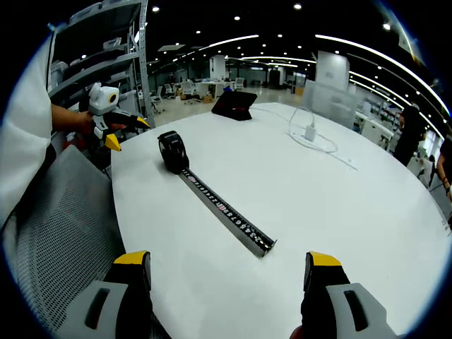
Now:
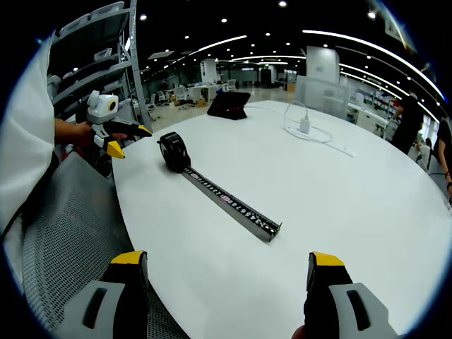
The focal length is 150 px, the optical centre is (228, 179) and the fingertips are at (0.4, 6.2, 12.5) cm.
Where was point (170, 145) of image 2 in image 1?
[169, 144]
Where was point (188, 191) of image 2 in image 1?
[184, 194]
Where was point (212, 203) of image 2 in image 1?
[208, 210]
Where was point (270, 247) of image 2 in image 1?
[263, 263]
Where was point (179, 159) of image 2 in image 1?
[177, 161]
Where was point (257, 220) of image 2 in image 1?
[252, 234]
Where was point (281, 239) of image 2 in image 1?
[275, 255]
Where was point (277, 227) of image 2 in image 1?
[271, 242]
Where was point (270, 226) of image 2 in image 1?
[264, 241]
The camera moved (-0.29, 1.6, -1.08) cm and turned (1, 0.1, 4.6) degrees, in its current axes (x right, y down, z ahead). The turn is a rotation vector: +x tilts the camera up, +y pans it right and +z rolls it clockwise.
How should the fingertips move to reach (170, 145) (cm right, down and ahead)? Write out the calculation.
Match in image 1: (169, 144)
Lens distortion: small
With the camera's turn undone = (169, 144) rotated by (-1, -0.1, -4.6) degrees = (166, 152)
Shift in y = 152 − 145 = 7 px, too small to triangulate
Estimated depth ≈ 31.0 cm
Right of the camera ≈ -12.8 cm
Down from the camera ≈ -7.6 cm
Offset = (right, down, depth) − fingertips = (-12.8, -7.6, 31.0) − (0.4, 6.2, 12.5) = (-13.2, -13.8, 18.5) cm
If I closed now, would that point be between the fingertips? no
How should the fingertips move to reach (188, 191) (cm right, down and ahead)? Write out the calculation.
Match in image 1: (184, 194)
Lens distortion: small
With the camera's turn undone = (184, 194) rotated by (-1, -0.1, -4.6) degrees = (185, 200)
Shift in y = 200 − 191 = 9 px, too small to triangulate
Estimated depth ≈ 26.5 cm
Right of the camera = (x − centre x) × depth ÷ focal length = (188 − 228) × 26.5 ÷ 150 = -7.1 cm
Down from the camera = (y − centre y) × depth ÷ focal length = (191 − 179) × 26.5 ÷ 150 = 2.1 cm
Offset = (right, down, depth) − fingertips = (-7.1, 2.1, 26.5) − (0.4, 6.2, 12.5) = (-7.5, -4.1, 14.0) cm
If I closed now, would that point be between the fingertips? no
